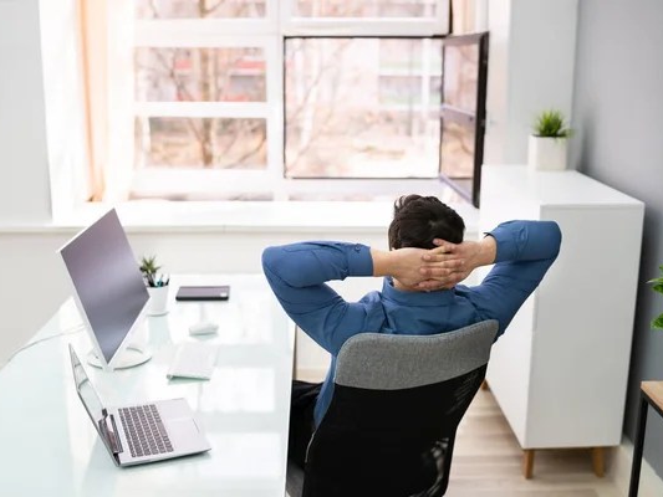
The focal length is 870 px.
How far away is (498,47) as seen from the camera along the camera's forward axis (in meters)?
3.91

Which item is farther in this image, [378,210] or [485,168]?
[378,210]

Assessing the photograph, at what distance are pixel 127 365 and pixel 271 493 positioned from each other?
82 centimetres

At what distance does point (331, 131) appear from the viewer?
460 cm

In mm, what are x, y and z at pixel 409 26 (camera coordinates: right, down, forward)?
(397, -1127, 4410)

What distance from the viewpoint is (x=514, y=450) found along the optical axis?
3422 millimetres

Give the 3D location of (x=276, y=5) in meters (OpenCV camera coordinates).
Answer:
(-0.28, -1.23, 4.38)

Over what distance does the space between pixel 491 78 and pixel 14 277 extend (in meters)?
2.39

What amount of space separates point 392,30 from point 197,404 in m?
2.79

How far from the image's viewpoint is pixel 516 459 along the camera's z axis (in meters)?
3.36

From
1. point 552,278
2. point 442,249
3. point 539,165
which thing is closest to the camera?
point 442,249

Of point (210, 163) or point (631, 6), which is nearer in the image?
point (631, 6)

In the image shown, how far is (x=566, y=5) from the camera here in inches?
146

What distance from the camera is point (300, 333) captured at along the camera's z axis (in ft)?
13.2

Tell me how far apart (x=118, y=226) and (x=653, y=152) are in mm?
1737

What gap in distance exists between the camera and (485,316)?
80.5 inches

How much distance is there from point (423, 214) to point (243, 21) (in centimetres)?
276

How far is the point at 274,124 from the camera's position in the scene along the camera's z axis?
4.49 meters

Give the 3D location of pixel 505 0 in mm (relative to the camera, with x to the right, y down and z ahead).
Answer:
(759, -1081, 3795)

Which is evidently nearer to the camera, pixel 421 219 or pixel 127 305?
pixel 421 219

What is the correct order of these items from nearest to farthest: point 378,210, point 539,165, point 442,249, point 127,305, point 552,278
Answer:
point 442,249 < point 127,305 < point 552,278 < point 539,165 < point 378,210

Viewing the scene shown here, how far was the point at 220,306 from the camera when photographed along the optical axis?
2.94 metres

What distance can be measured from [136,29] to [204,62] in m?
0.38
